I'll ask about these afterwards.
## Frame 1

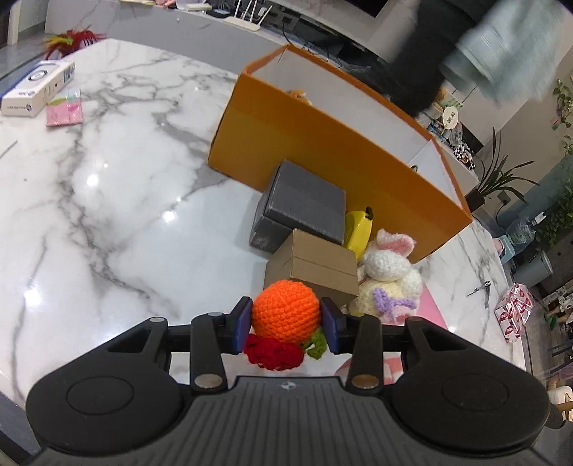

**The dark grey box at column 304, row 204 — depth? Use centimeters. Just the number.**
22.5

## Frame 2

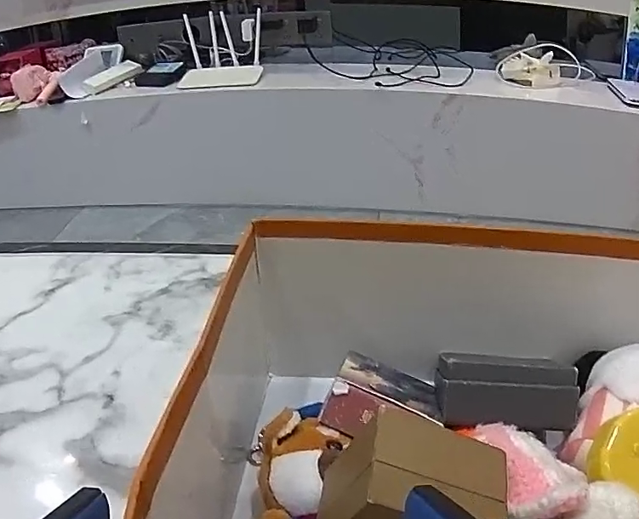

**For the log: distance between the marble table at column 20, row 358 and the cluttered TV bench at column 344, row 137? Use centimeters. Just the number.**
109.8

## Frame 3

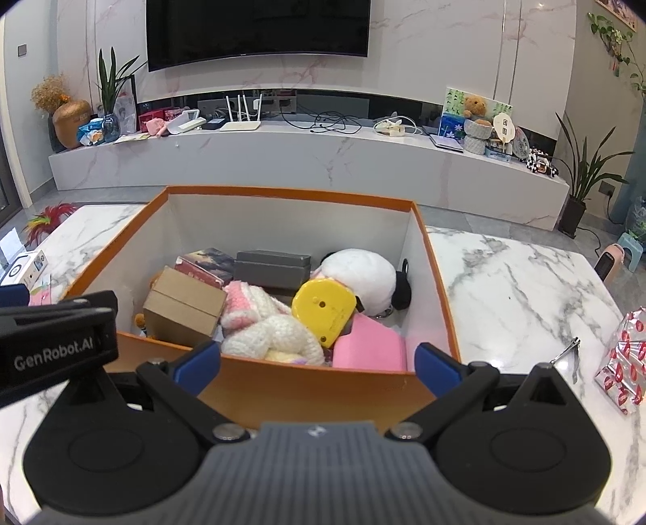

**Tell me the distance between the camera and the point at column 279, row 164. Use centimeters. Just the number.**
145.5

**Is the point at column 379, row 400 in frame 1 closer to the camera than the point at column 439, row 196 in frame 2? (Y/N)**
Y

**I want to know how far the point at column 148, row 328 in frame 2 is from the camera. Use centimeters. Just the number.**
45.5

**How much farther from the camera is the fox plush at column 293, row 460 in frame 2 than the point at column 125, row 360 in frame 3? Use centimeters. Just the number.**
7.6

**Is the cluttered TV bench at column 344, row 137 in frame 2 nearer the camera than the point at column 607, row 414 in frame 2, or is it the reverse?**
point at column 607, row 414 in frame 2

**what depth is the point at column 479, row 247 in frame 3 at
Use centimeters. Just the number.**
48.7

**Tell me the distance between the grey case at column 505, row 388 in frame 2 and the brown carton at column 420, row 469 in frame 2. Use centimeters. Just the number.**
10.6

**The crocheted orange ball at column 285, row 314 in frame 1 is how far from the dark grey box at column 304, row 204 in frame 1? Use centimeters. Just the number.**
12.2

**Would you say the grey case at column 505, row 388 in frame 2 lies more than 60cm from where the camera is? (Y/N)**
N

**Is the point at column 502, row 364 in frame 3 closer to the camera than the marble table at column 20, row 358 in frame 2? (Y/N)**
Y

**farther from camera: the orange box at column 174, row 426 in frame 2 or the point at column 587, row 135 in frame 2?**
point at column 587, row 135 in frame 2

